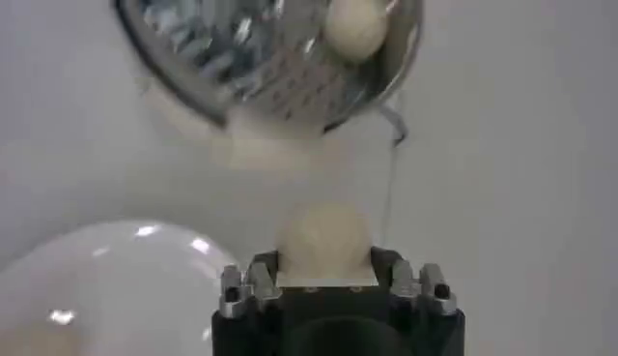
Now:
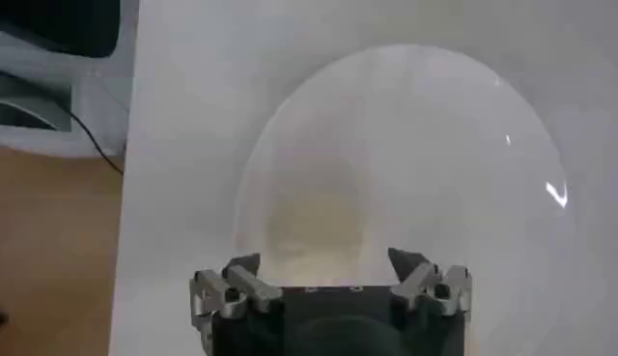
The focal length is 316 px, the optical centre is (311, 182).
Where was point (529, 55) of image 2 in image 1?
[257, 219]
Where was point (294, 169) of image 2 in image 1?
[22, 310]
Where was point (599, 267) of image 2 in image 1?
out of view
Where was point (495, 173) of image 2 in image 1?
[212, 308]
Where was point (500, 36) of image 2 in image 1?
[235, 205]
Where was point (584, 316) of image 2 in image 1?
out of view
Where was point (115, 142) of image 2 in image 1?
out of view
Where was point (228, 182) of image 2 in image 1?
out of view
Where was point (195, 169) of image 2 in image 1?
out of view
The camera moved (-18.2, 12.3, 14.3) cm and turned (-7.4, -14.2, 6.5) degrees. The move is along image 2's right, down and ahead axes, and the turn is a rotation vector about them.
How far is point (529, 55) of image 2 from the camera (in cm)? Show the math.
Match in image 1: (257, 219)
Lens distortion: small
Without the rotation = (257, 219) rotated by (7.4, 14.2, -6.5) degrees = (338, 179)
Disparity in x = 338 − 529 = -191 px
Pixels from centre = 338 − 311 = 27 px
Depth = (focal length × move right − pixels from centre × move ahead) / disparity = (316 × (-18.2) − 27 × 14.3) / (-191) = (-5751.2 − 386.1) / (-191) = -6137.3 / (-191) = 32.1 cm
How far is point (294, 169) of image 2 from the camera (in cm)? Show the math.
Match in image 1: (22, 310)
Lens distortion: small
Without the rotation = (22, 310) rotated by (7.4, 14.2, -6.5) degrees = (160, 270)
Disparity in x = 160 − 294 = -134 px
Pixels from centre = 160 − 311 = -151 px
Depth = (focal length × move right − pixels from centre × move ahead) / disparity = (316 × (-18.2) − (-151) × 14.3) / (-134) = (-5751.2 − (-2159.3)) / (-134) = -3591.9 / (-134) = 26.8 cm
